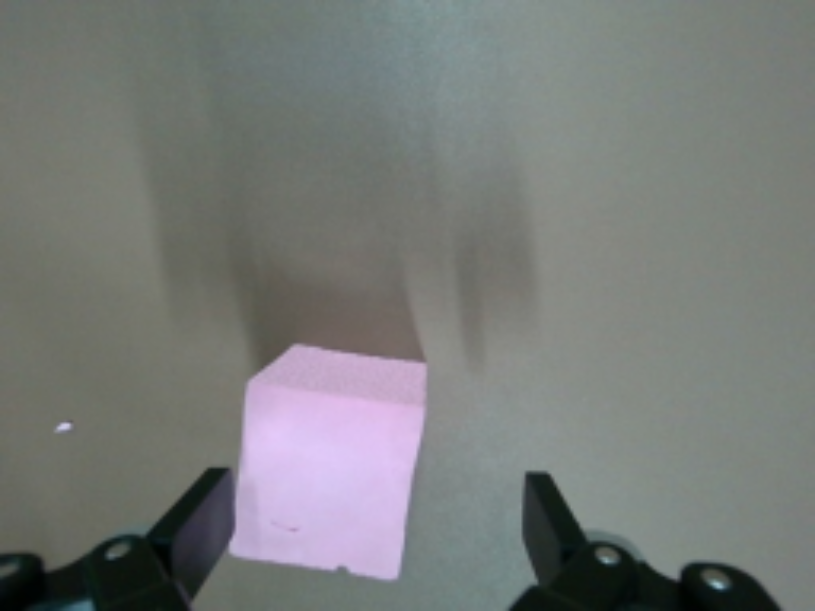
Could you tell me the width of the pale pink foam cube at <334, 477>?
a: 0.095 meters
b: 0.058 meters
b
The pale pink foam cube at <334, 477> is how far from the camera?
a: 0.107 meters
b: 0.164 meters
b
